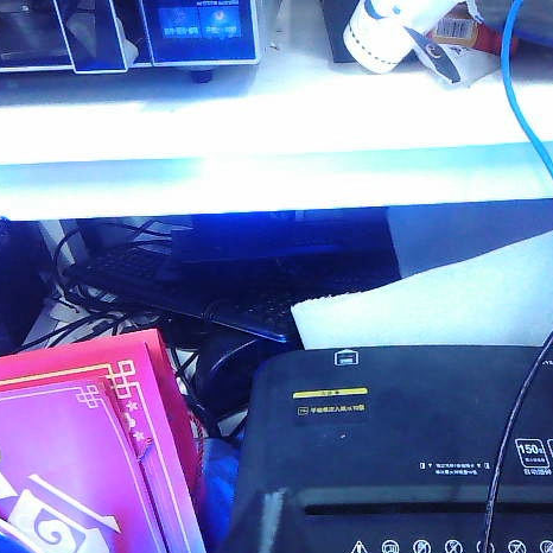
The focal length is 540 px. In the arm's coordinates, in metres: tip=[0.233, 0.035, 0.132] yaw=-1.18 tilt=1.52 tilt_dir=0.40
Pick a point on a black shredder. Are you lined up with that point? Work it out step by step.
Black shredder: at (434, 463)
Going straight down, the gripper lands: below the picture
Error right in the picture: about 0.077 m
Error up in the picture: about 0.210 m
Picture right, in the arm's axes = (cos(yaw), sin(yaw)) = (cos(-1.18), sin(-1.18)) = (0.381, -0.925)
Picture up, in the arm's axes = (-sin(yaw), cos(yaw)) = (0.925, 0.381)
Move = error right * picture right + error up * picture up = 0.077 * (0.381, -0.925) + 0.210 * (0.925, 0.381) = (0.224, 0.009) m
Goal = tip + move = (0.233, 0.035) + (0.224, 0.009) = (0.457, 0.044) m
Length of the move = sqrt(0.224^2 + 0.009^2) = 0.224 m
Lined up (within 0.02 m)? 0.224 >= 0.02, so no
